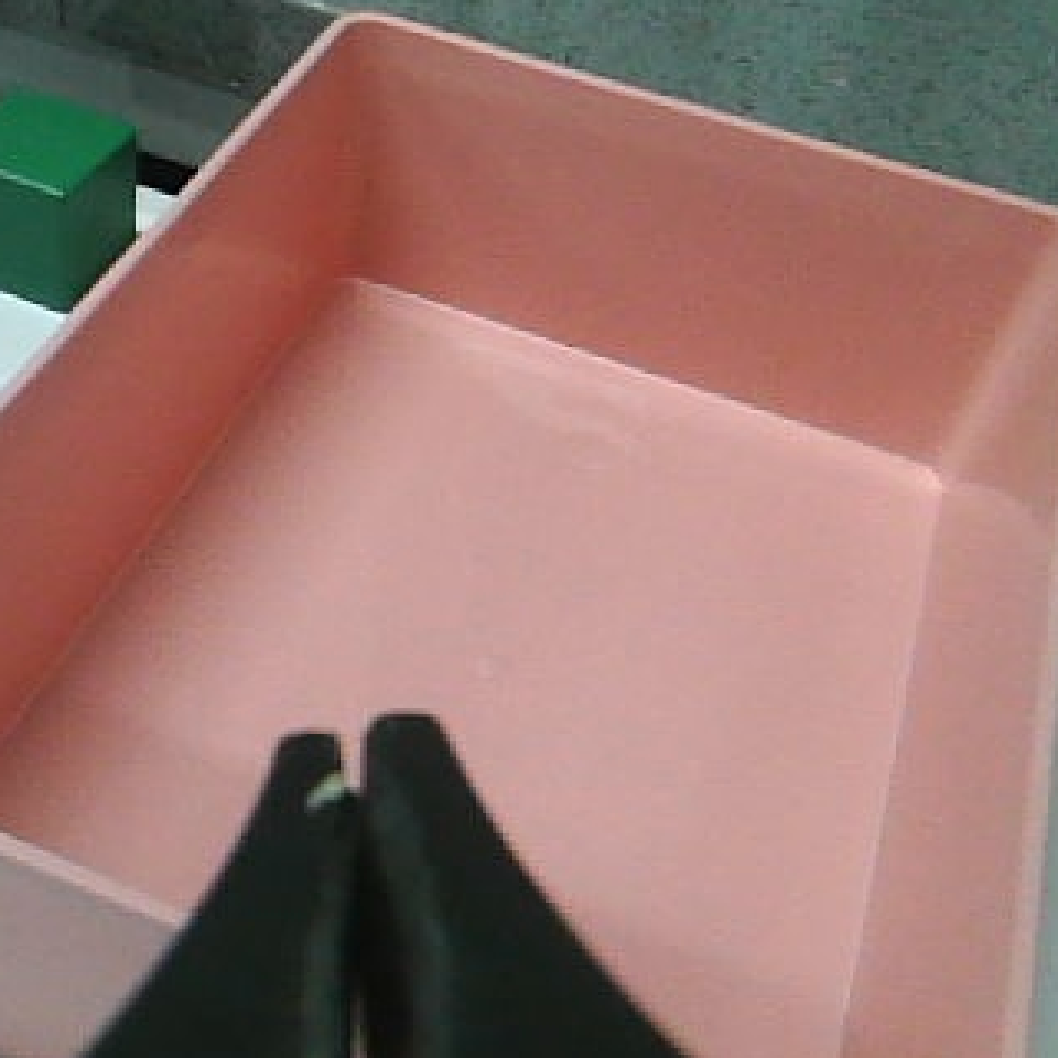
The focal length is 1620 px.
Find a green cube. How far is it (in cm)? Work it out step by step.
Location: (41, 176)
Endpoints: (36, 94), (36, 302)
Span in pixels = 302 - 94 = 208 px
True span ~ 7.2 cm
Distance = focal length * true span / span in pixels = 1620 * 7.2 / 208 = 56.1 cm
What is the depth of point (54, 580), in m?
0.419
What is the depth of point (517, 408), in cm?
53.6
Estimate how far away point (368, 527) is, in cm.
48.7
